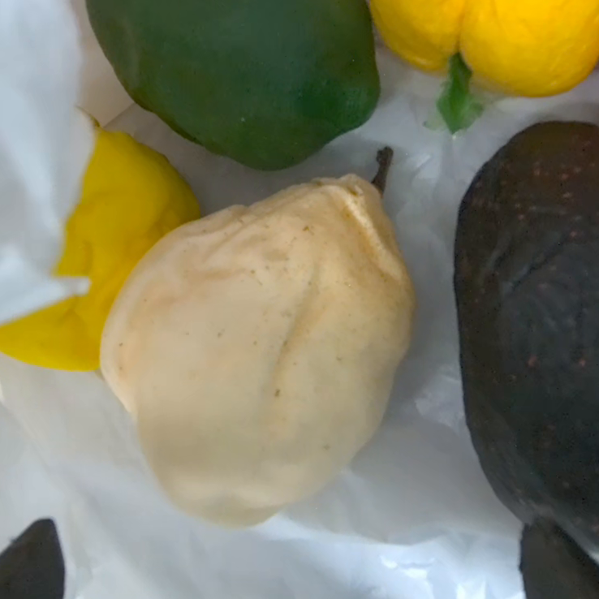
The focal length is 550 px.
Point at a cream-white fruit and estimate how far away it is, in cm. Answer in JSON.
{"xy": [257, 333], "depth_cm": 10.7}
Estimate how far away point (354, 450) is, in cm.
12.0
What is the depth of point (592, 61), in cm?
12.3
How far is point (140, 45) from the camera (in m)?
0.133
